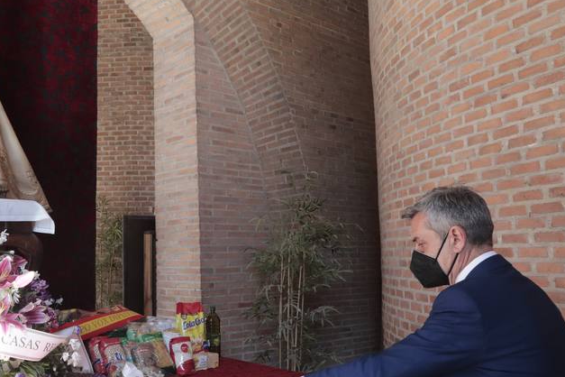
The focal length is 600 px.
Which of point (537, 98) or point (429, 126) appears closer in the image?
point (537, 98)

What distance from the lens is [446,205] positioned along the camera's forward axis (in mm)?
1990

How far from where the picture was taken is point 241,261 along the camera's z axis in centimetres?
599

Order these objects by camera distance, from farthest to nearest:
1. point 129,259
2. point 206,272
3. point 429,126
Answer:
point 129,259, point 206,272, point 429,126

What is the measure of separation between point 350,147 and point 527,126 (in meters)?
3.84

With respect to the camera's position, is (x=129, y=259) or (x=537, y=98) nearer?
(x=537, y=98)

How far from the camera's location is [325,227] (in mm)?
6160

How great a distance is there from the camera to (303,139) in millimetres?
6637

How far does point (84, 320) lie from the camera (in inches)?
119

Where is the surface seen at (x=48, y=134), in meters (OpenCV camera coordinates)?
(-1.83, -0.42, 4.41)

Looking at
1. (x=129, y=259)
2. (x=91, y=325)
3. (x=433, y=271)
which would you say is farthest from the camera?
(x=129, y=259)

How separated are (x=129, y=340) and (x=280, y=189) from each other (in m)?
3.61

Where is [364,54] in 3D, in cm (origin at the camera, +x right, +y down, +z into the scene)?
(94, -164, 771)

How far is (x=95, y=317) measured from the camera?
10.2 feet

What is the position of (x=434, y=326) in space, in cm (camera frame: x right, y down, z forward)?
(40, 38, 175)

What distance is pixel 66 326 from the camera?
2951mm

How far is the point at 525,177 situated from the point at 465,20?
110 centimetres

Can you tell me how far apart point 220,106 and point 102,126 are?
12.6 ft

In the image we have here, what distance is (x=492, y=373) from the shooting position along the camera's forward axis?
5.79 ft

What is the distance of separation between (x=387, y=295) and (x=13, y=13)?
153 inches

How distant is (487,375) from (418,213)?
1.76 ft

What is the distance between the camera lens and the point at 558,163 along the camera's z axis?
334 centimetres

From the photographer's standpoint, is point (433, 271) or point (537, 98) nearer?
point (433, 271)
